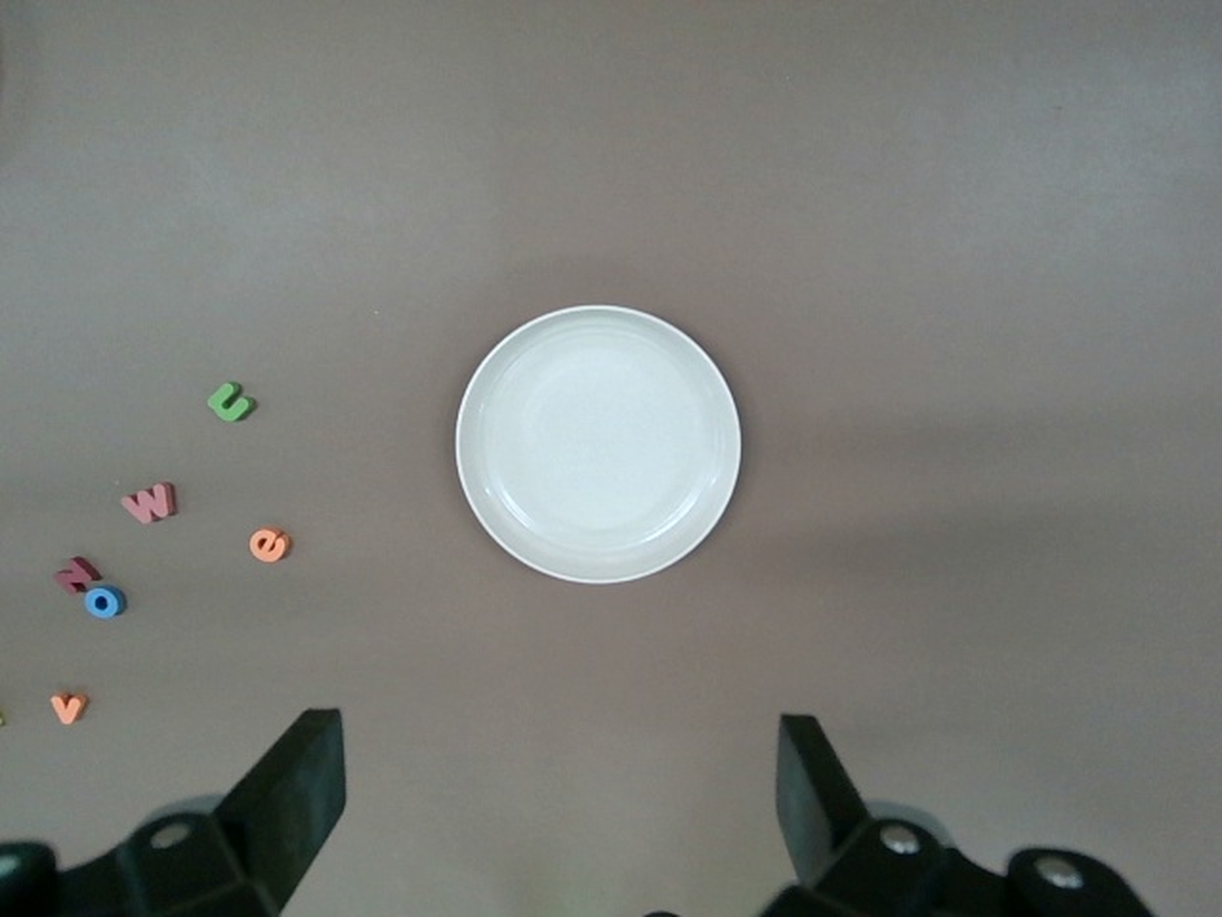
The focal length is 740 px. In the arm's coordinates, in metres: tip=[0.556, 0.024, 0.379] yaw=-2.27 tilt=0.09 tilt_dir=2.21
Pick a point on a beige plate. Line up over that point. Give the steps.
Beige plate: at (600, 444)
Where the gripper would land: (606, 437)
Error right in the picture ≈ -0.004 m
Error up in the picture ≈ -0.005 m
Picture right, in the arm's axes = (cos(yaw), sin(yaw)) = (cos(-2.27), sin(-2.27)) = (-0.644, -0.765)
Picture up, in the arm's axes = (-sin(yaw), cos(yaw)) = (0.765, -0.644)
Move = error right · picture right + error up · picture up = -0.004 · (-0.644, -0.765) + (-0.005) · (0.765, -0.644) = (-0.001, 0.006) m
New position = tip + move = (0.556, 0.024) + (-0.001, 0.006) = (0.555, 0.030) m
Distance to move = √((-0.001)² + 0.006²) = 0.006 m
Lined up to begin with (within 0.02 m)? 0.006 < 0.02, so yes
